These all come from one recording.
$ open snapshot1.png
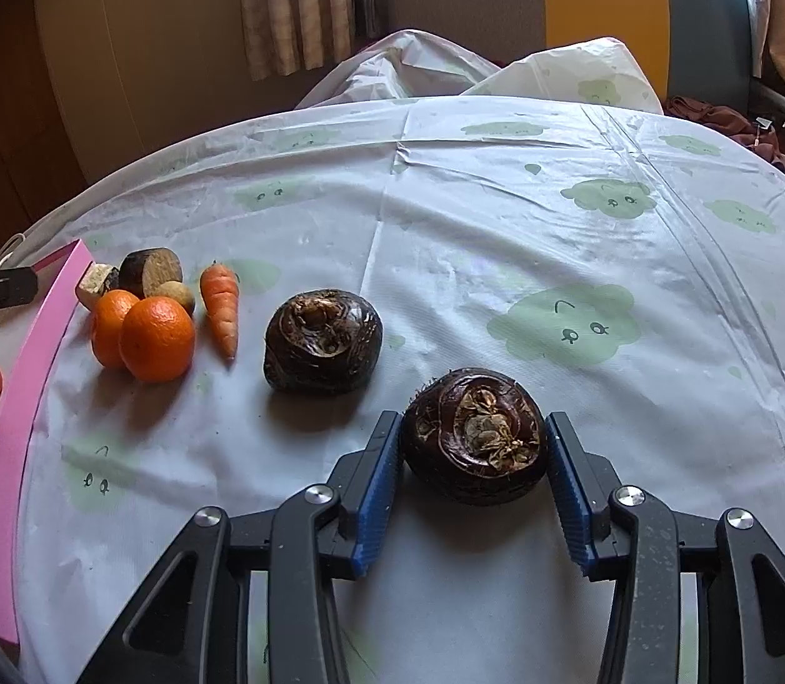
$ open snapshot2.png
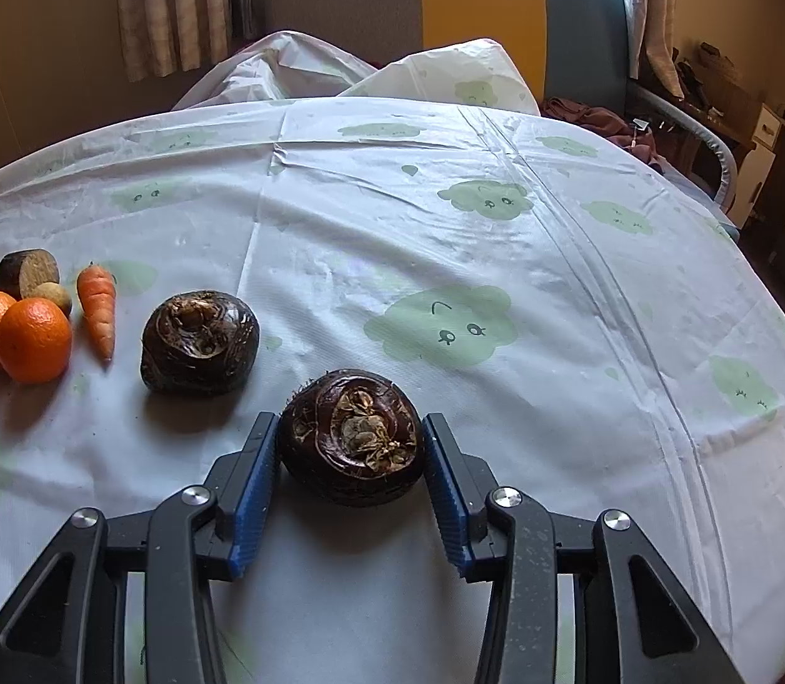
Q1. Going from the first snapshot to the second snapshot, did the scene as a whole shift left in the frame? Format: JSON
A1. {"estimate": "yes"}

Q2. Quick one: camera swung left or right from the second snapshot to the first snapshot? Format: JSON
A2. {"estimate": "left"}

